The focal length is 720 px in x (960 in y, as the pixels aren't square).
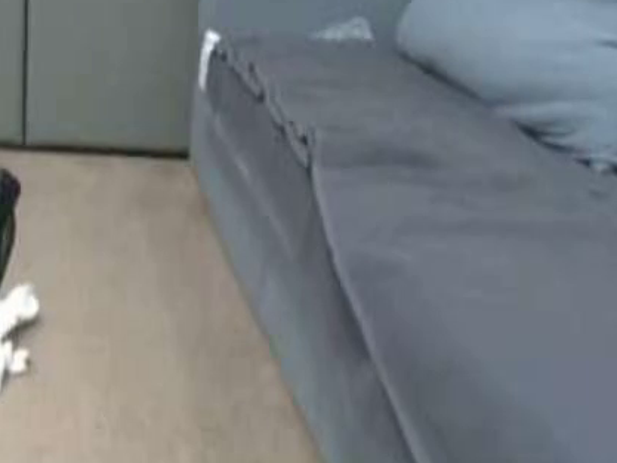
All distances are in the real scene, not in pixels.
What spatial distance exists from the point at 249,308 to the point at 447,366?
0.707m

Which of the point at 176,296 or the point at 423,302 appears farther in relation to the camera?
the point at 176,296

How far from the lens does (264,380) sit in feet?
3.544

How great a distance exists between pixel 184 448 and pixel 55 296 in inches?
14.95

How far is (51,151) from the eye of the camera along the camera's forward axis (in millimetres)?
1684

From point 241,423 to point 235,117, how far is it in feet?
1.259

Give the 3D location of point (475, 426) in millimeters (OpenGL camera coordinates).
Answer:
(122, -108, -539)

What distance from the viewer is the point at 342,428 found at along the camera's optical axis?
0.884m

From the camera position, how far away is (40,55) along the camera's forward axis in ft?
5.345

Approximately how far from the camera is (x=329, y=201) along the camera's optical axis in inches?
30.79

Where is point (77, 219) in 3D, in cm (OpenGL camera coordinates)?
(-45.8, 1.7, -141.8)

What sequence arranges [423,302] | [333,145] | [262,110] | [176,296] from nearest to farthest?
[423,302] < [333,145] < [262,110] < [176,296]

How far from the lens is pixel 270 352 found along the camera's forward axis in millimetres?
1145

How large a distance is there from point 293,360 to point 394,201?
1.108 ft

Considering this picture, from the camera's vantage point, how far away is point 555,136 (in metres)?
1.094

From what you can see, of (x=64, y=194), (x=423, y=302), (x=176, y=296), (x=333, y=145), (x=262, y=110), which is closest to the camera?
(x=423, y=302)

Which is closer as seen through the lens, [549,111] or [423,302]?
[423,302]

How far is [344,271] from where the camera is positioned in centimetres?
70.9

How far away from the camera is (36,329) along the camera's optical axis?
108.0 centimetres

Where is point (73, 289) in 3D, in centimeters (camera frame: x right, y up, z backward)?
(-39.5, -7.3, -120.0)

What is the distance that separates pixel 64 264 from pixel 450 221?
0.772 m

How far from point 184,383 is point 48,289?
30.8cm

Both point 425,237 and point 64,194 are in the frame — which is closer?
point 425,237
